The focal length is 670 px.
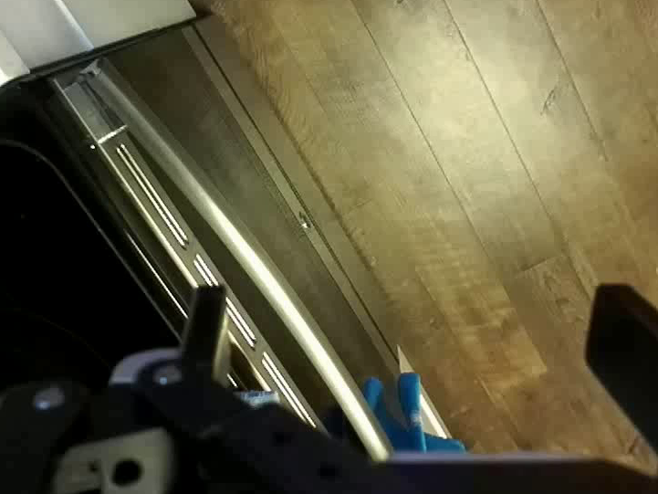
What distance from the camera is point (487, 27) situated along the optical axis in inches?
53.76

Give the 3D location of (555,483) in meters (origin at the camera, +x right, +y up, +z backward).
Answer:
(0.032, -0.033, -0.096)

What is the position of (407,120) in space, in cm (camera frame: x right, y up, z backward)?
(16.5, 27.0, -143.6)

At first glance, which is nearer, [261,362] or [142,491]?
[142,491]

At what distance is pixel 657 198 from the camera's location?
1509 mm

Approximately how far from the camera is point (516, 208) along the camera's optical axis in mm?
1518

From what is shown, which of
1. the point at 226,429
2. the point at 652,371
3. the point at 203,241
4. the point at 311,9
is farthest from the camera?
the point at 311,9

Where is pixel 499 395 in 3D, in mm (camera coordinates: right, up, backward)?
(426, -374, -1709)

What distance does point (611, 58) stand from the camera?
4.573 feet

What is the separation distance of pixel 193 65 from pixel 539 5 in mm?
741

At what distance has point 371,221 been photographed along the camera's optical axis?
1.522 m

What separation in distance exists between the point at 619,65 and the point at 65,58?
116.7cm

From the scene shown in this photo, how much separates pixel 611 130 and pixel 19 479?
1.528 metres

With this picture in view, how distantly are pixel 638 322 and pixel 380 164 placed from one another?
1341 millimetres

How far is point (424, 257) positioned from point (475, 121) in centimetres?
32.6

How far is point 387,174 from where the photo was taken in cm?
148.2

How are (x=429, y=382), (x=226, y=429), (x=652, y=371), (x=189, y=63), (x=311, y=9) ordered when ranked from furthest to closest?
(x=429, y=382), (x=311, y=9), (x=189, y=63), (x=652, y=371), (x=226, y=429)

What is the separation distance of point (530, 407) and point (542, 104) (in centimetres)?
76.5

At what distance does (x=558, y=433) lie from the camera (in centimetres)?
175.4

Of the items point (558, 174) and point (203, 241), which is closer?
point (203, 241)

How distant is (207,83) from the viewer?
1023mm

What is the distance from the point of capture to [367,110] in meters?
1.424

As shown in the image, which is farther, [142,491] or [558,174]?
[558,174]
